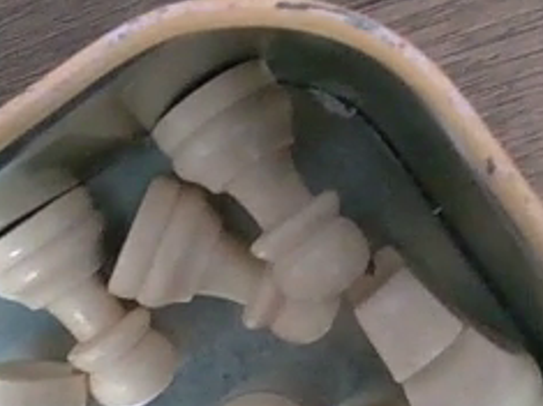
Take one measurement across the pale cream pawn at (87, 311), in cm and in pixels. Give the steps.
Actual size ~ 2.7 cm
Endpoints: (26, 219), (146, 400)
Apparent size = sqrt((146 - 26)**2 + (400 - 219)**2) = 217 px
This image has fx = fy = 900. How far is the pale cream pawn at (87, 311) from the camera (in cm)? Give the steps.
Distance = focal length * actual size / apparent size = 900 * 2.7 / 217 = 11.2 cm
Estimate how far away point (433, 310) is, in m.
0.10
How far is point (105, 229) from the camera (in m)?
0.11
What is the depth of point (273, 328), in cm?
11.3
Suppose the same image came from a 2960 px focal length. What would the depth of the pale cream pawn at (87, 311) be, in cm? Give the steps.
Distance = focal length * actual size / apparent size = 2960 * 2.7 / 217 = 36.8 cm
